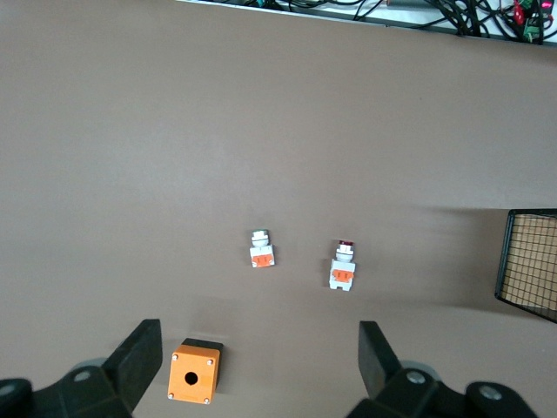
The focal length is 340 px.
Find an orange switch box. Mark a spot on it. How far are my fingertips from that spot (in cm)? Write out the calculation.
Where the fingertips would meet: at (260, 340), depth ≈ 16.4 cm
Orange switch box: at (196, 360), depth ≈ 54.4 cm
Ahead = object depth - fingertip depth = 54.4 - 16.4 = 38.0 cm
Right of the fingertips ≈ -12.7 cm
Down from the fingertips ≈ 17.7 cm
Total distance = sqrt(ahead^2 + right^2 + down^2) = sqrt(38.0^2 + (-12.7)^2 + 17.7^2) = 43.8 cm
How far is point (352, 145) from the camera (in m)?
0.59
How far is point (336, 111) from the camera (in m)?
0.59
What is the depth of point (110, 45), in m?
0.60
